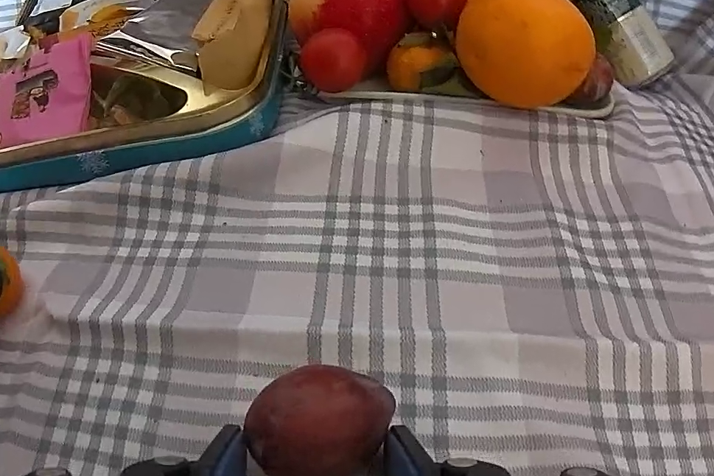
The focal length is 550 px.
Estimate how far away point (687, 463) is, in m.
0.150
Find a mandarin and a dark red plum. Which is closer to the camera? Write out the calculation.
Mandarin: pixel (6, 280), depth ≈ 19.8 cm
Dark red plum: pixel (315, 424), depth ≈ 12.7 cm
Depths: 12.7 < 19.8
Closer: dark red plum
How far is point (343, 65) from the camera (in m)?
0.263
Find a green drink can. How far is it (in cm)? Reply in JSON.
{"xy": [624, 30], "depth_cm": 29.5}
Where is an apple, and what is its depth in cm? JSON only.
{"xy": [347, 4], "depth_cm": 26.1}
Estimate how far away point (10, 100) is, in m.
0.270
